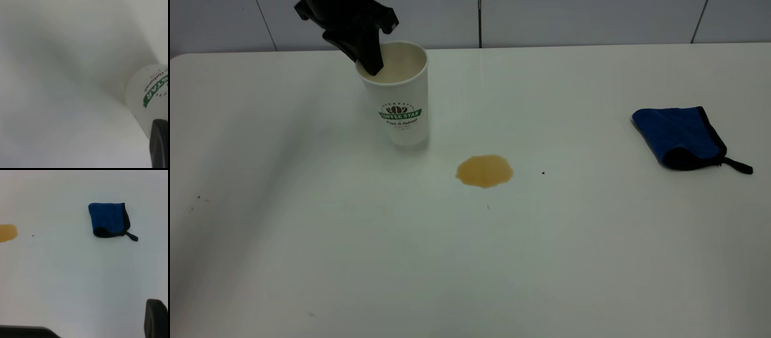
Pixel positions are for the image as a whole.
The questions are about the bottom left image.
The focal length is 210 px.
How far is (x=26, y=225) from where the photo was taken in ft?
2.026

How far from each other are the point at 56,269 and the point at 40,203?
9.36 inches

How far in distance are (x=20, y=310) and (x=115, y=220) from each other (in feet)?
1.129

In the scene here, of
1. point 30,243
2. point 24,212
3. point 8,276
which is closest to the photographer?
point 8,276

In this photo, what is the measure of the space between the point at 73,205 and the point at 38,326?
14.44 inches

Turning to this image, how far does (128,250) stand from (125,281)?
0.308ft

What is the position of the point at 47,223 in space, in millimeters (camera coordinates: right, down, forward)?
(-105, -86, 619)

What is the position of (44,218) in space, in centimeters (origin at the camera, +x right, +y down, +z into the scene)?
(-11.5, -10.3, 63.0)

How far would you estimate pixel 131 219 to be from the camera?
62.4 cm

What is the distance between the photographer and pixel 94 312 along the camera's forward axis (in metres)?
0.479

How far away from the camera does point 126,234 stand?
591 millimetres

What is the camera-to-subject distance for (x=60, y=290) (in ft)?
1.670

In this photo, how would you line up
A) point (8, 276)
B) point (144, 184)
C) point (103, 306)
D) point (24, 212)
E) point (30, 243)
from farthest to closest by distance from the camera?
point (144, 184) > point (24, 212) > point (30, 243) > point (8, 276) > point (103, 306)

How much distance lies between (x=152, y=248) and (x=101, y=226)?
0.150 meters

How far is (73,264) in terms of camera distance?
0.545 m

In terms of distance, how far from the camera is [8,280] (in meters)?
0.527

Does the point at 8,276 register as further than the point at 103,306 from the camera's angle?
Yes

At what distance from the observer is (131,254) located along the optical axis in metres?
0.558

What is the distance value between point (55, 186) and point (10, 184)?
14.6 centimetres

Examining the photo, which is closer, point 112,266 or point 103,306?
point 103,306

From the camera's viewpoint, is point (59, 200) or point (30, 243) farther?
point (59, 200)

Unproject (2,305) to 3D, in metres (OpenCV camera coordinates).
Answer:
(-0.185, 0.119, 0.494)

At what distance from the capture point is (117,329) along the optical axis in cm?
45.8
